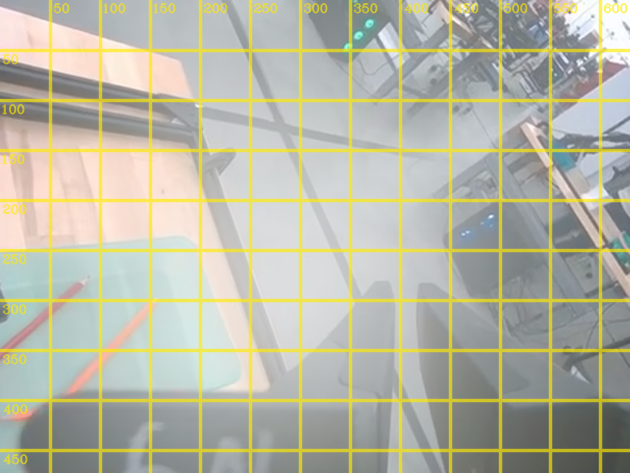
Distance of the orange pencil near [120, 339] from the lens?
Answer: 0.50 m
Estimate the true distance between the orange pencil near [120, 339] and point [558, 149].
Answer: 3.17 m
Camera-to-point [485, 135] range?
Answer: 5.27 m
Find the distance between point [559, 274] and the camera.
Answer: 2.78 m
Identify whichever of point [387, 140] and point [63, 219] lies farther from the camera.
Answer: point [387, 140]
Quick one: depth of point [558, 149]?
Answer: 2.91 m
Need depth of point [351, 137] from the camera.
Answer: 3.04 m
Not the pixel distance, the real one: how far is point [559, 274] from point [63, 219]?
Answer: 2.98 m
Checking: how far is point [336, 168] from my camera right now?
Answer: 2.69 m
